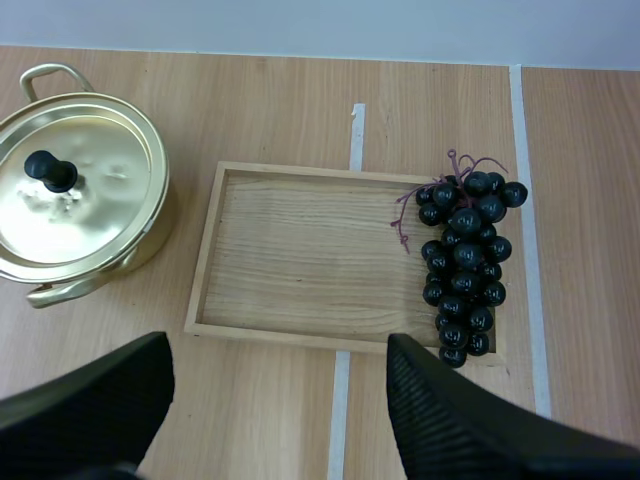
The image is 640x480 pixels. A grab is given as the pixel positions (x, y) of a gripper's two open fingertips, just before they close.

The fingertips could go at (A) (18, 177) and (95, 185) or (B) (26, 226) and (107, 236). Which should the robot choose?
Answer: A

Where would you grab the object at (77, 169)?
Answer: [[38, 199], [82, 152]]

